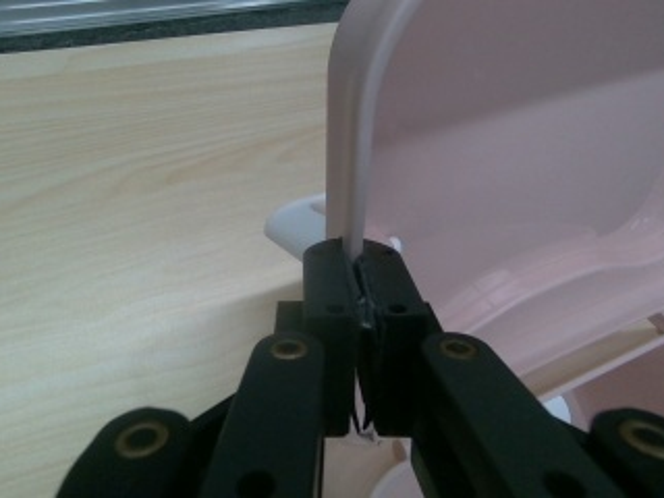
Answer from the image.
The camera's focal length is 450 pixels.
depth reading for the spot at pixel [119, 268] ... 27.9 centimeters
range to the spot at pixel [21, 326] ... 25.6 centimeters
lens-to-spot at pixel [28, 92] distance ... 29.0 centimeters
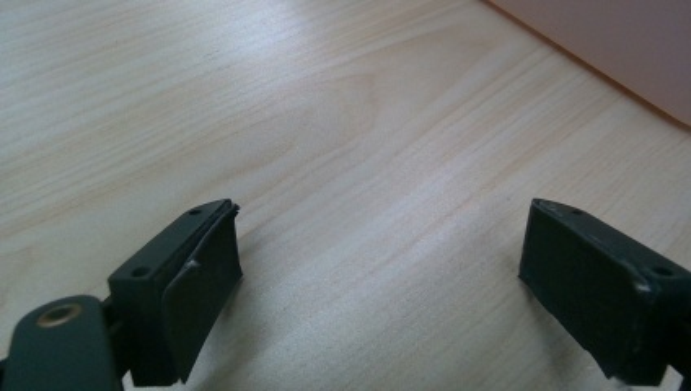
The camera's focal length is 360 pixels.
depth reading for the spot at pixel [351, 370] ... 9.0 centimeters
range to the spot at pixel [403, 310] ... 9.7 centimeters
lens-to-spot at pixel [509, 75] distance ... 14.1 centimeters
